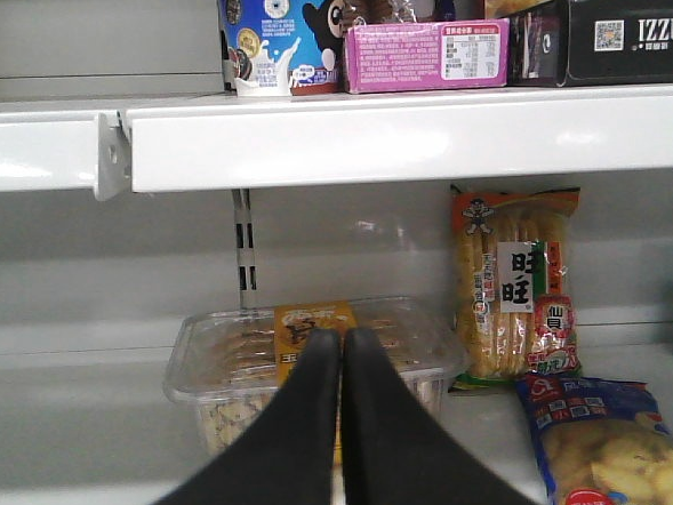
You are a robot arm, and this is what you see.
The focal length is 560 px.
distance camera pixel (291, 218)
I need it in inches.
24.3 in

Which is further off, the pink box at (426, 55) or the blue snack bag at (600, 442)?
the blue snack bag

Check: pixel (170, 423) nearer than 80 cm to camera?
yes

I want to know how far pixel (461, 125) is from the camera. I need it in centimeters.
21.8 cm

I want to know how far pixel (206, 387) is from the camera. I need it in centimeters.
43.9 cm

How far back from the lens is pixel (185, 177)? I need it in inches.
8.4 in

